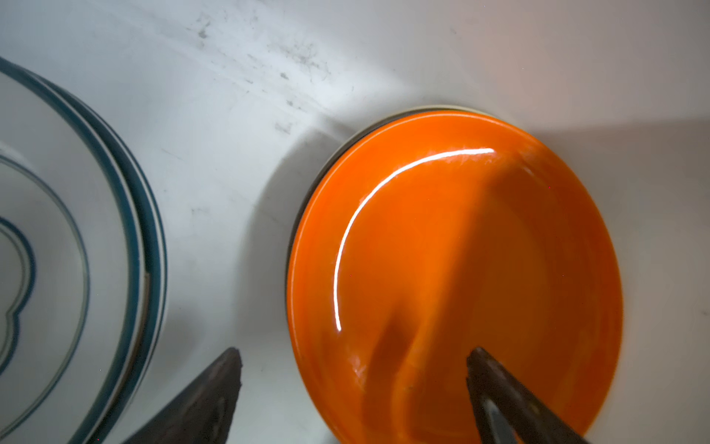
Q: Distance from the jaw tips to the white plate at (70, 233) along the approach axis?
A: 30 millimetres
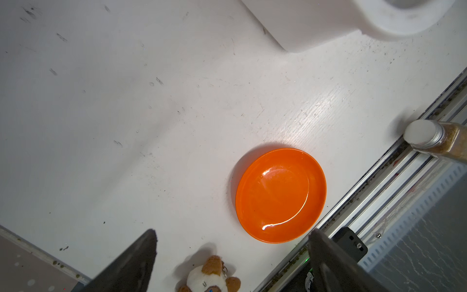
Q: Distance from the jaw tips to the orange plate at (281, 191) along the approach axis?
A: 147 millimetres
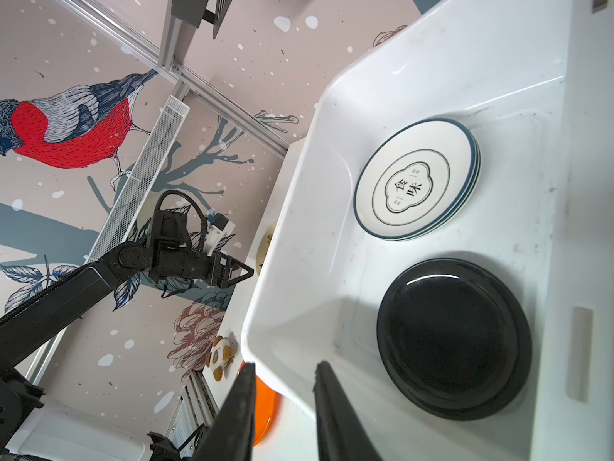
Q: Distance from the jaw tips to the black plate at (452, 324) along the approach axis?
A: 138 millimetres
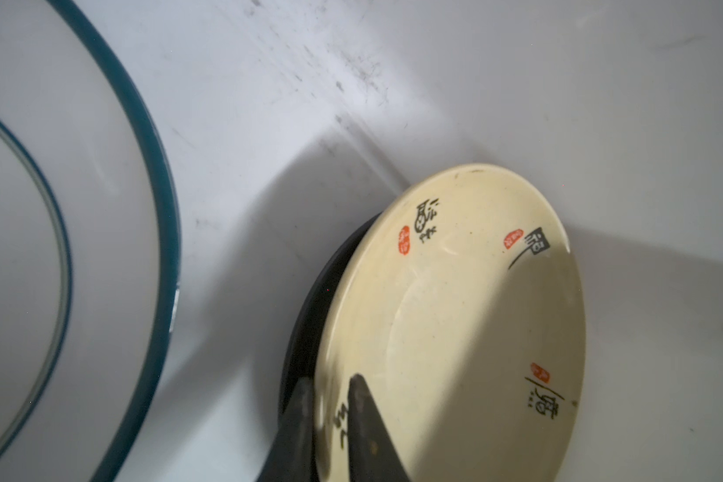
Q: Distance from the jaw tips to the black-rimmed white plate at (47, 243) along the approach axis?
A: 8 millimetres
